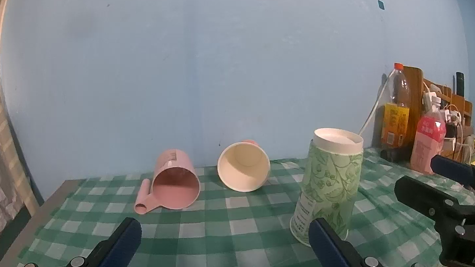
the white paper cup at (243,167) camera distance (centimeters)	38.3
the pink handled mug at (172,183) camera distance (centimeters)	36.5
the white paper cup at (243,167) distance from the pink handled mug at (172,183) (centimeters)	13.6
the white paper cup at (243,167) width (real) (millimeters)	90
